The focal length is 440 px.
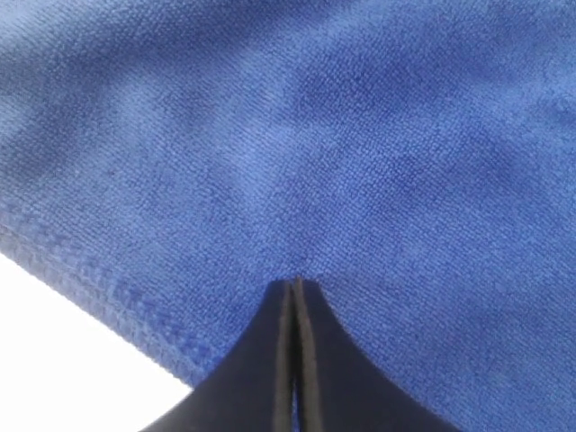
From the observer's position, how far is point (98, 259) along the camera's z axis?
4.34 inches

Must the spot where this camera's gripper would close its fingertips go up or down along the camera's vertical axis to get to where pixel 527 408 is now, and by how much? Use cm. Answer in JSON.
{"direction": "down", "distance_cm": 2.4}

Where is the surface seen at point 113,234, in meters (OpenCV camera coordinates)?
(-0.043, 0.010, 0.112)

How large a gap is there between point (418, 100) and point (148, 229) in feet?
0.260

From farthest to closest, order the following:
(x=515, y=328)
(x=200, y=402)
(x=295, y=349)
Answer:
(x=515, y=328)
(x=295, y=349)
(x=200, y=402)

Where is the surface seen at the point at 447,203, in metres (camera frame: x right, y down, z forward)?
(0.044, 0.002, 0.121)

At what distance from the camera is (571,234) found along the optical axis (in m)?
0.123

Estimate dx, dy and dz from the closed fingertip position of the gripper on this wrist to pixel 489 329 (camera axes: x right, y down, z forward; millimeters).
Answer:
(53, 4, 0)

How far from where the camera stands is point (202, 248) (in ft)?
0.373

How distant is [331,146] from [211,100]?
0.034 meters

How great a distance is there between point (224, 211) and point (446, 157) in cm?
6.1

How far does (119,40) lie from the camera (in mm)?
114

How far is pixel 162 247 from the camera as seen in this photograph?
11.3 cm

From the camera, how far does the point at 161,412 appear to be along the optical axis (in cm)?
11.7

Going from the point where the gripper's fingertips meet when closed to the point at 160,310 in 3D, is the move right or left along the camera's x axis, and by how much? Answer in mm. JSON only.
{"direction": "left", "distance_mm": 33}

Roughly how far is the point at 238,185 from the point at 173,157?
0.019 metres

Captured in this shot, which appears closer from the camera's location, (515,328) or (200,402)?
(200,402)

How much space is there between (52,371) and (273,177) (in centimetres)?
7.6

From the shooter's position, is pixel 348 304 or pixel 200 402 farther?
pixel 348 304

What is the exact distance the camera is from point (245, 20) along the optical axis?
11.7 centimetres

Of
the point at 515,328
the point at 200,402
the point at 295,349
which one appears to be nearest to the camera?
the point at 200,402

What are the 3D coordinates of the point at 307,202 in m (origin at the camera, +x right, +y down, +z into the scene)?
(0.006, 0.002, 0.117)

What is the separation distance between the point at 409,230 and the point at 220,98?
0.203 feet

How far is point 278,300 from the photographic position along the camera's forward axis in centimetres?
10.3

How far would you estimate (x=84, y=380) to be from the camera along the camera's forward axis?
116 millimetres

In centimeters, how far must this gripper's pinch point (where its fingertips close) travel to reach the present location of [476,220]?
5.6
